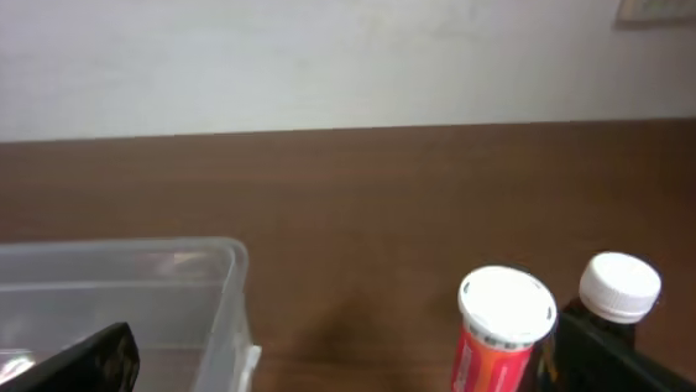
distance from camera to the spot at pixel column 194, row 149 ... 59.0 cm
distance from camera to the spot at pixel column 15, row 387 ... 6.0 cm
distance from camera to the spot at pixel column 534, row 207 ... 44.0 cm
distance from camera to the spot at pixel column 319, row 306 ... 32.9 cm
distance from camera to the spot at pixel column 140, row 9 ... 54.8 cm
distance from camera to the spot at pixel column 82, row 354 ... 7.1 cm
